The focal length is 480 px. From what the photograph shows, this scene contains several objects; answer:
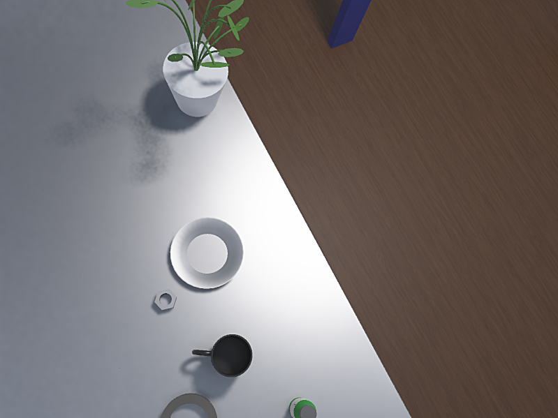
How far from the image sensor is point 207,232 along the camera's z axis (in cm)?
104.6

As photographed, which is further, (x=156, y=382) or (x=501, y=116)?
(x=501, y=116)

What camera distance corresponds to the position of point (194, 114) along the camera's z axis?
1108 millimetres

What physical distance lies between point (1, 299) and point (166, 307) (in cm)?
32.1

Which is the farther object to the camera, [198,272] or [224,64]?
[198,272]

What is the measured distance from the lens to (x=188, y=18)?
3.939 ft

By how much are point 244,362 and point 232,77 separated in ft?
4.393

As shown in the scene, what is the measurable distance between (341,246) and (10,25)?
1.269 metres

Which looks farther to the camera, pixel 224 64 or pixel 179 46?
pixel 179 46

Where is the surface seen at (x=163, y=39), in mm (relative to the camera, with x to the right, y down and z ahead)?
(-281, -412, 1173)

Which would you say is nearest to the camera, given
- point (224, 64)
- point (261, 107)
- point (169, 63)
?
point (224, 64)

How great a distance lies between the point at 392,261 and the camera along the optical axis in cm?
187.1

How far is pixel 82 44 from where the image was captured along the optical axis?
44.82 inches

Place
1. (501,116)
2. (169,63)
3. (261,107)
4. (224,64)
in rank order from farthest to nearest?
(501,116), (261,107), (169,63), (224,64)

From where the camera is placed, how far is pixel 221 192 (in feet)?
3.553

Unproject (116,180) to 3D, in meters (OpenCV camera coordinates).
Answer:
(-0.355, -0.063, 1.056)

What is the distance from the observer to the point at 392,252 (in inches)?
74.05

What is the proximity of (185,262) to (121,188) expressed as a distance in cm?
21.6

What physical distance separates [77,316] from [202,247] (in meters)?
0.282

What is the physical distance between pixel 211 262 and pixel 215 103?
35.9 centimetres

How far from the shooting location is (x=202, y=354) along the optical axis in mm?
903

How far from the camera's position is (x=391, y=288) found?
183.9 cm

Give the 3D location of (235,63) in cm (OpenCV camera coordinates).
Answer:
(-18.4, -60.7, 202.2)
